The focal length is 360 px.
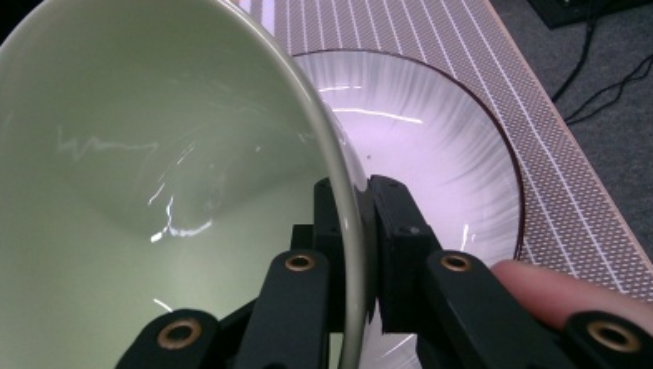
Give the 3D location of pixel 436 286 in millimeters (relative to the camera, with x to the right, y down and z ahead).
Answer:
(20, 19, 66)

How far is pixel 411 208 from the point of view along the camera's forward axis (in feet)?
0.28

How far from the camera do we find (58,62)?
128 millimetres

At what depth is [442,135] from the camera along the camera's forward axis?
17.6 cm

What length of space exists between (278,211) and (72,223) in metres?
0.09

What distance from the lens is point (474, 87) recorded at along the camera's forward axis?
0.682 feet

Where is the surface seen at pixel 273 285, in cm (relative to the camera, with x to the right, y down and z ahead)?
(-1.0, 1.8, 6.6)

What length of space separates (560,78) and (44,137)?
3.914ft

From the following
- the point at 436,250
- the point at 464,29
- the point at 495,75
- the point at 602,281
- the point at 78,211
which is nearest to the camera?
the point at 436,250

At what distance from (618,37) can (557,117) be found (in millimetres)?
1183

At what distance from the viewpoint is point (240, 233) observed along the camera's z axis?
0.17 metres

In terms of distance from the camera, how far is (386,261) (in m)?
0.08

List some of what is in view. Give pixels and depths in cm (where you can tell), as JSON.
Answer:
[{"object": "ribbed plate", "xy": [441, 135], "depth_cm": 17.6}, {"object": "bowl", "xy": [143, 152]}]

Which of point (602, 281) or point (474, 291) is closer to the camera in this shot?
point (474, 291)

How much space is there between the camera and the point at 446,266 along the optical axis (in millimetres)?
70

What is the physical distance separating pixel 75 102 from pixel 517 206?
17.8cm

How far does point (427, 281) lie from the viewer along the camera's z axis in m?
0.07

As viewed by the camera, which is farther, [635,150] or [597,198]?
[635,150]
